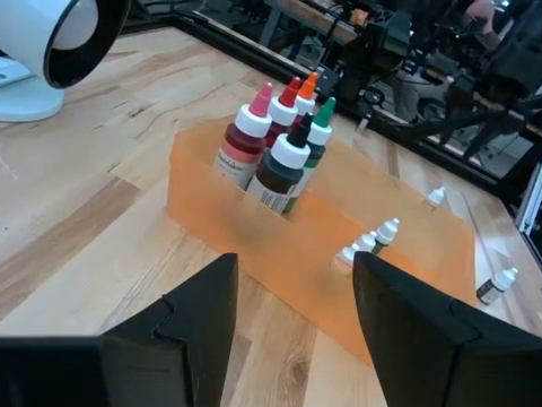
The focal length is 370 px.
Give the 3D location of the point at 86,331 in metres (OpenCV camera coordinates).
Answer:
(-0.111, 0.077, 0.216)

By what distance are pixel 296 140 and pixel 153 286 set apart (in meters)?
0.15

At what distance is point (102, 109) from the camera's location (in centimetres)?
40.5

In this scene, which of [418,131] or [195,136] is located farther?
[418,131]

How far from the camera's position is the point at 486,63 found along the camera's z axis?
458 millimetres

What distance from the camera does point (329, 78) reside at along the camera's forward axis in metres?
0.78

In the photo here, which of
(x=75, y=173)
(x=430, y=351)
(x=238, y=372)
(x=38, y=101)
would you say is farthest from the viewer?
(x=38, y=101)

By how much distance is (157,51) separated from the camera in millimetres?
608

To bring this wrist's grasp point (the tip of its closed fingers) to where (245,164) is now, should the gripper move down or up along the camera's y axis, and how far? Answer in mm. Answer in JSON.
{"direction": "up", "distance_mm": 53}

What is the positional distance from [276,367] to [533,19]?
48.6 cm

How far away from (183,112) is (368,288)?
0.44m

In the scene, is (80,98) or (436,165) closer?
(80,98)

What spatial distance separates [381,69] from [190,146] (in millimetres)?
495

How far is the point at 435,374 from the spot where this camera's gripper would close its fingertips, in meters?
0.05

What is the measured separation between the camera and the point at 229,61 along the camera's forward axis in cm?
73.0

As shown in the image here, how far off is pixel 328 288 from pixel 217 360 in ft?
0.68

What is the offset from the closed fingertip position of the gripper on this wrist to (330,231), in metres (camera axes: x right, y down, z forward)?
(0.057, 0.011, 0.301)

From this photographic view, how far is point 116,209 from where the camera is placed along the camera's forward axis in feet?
0.99

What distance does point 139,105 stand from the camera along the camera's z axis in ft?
1.47

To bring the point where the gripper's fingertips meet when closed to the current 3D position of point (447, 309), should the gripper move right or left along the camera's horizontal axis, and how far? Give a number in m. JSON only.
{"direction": "right", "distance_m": 0.025}

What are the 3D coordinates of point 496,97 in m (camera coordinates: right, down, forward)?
(0.279, -0.131, 0.455)

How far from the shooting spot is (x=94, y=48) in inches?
13.32

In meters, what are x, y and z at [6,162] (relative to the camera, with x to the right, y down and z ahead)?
(-0.213, -0.033, 0.289)

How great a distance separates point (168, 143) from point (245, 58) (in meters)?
0.43

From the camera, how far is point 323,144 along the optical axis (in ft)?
1.10

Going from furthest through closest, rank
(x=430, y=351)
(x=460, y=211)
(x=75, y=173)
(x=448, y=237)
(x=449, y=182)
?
(x=449, y=182)
(x=460, y=211)
(x=448, y=237)
(x=75, y=173)
(x=430, y=351)

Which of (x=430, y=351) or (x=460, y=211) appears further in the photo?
(x=460, y=211)
